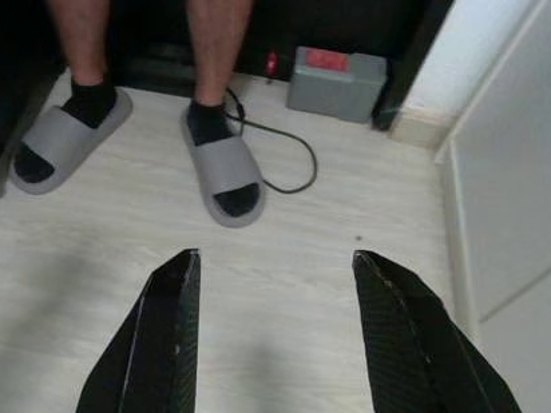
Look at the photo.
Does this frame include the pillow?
no
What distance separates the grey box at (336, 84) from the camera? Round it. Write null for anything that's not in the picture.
Estimated at 104 centimeters.
